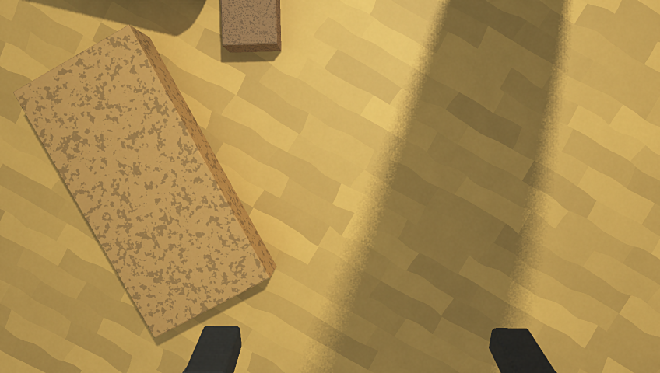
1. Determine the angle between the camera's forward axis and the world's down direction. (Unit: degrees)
Around 5 degrees
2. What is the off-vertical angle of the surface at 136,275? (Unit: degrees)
Around 90 degrees
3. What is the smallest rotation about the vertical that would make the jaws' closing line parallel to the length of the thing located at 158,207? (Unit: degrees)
Around 61 degrees
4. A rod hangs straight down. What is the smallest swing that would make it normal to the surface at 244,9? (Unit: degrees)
Around 0 degrees
